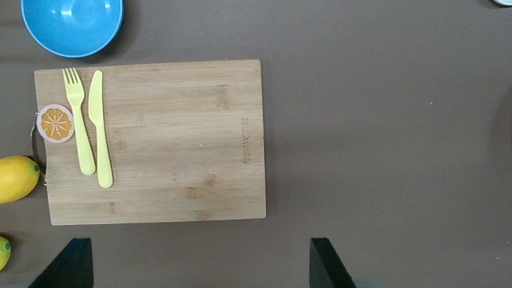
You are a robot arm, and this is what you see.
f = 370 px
<question>How wide does the orange at (55,120) measure? Answer in cm. Number only.</question>
<answer>5.5</answer>
<question>What distance is the orange at (55,120) from the camera at? Answer in cm. Number only.</question>
<answer>53.9</answer>
